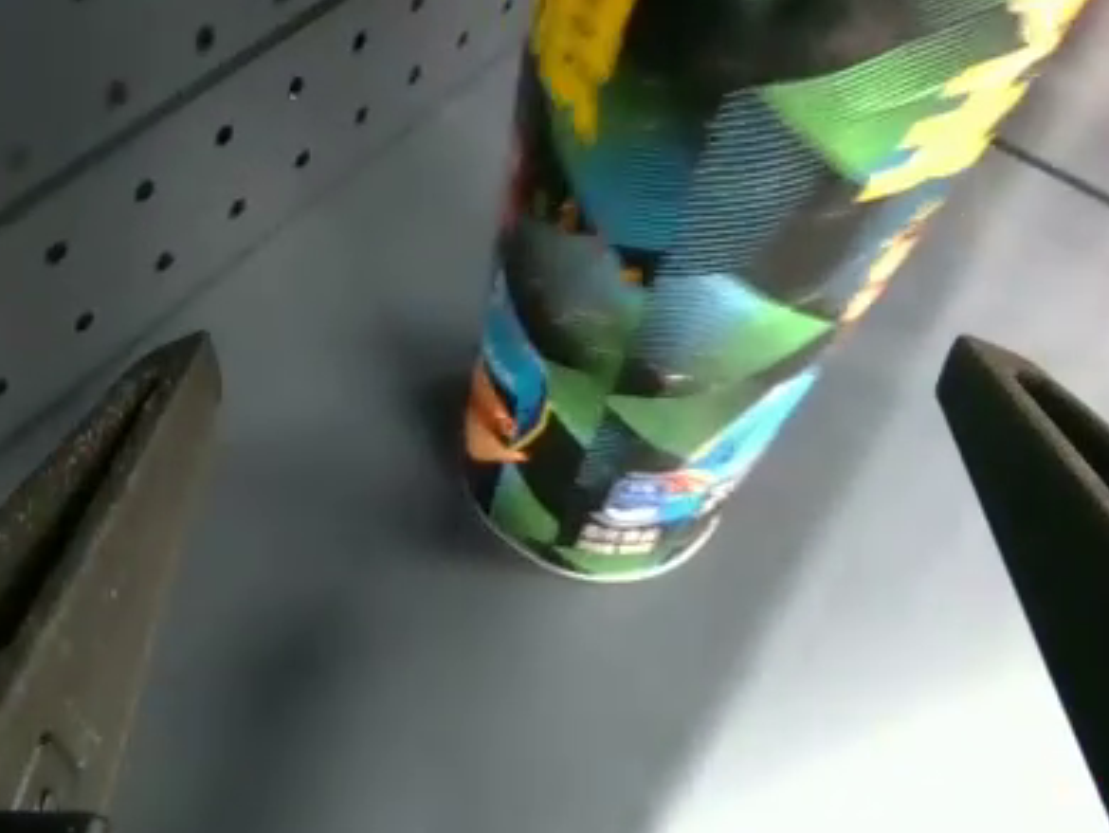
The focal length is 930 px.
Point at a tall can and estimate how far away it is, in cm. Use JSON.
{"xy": [794, 41], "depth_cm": 10.0}
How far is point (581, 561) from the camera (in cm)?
20.0
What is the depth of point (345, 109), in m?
0.257
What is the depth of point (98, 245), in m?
0.206
